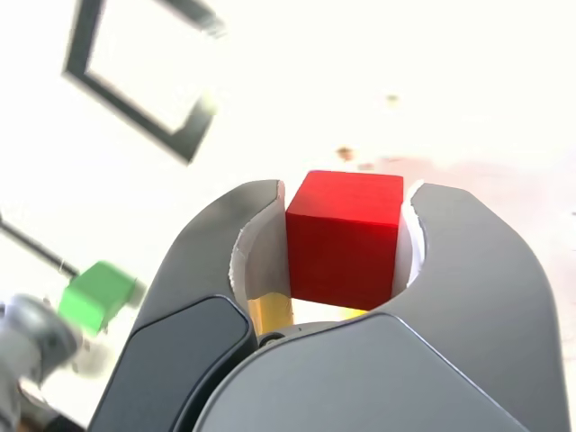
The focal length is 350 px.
depth of pixel column 22, row 142 = 27.4 cm
pixel column 461, row 137 to pixel column 59, row 108 straight line = 26.5 cm
viewer distance to pixel column 461, row 137 = 18.7 cm
depth reading for pixel column 136, row 99 = 22.9 cm
pixel column 50, row 370 or pixel column 59, row 108 in front = Pixel column 59, row 108
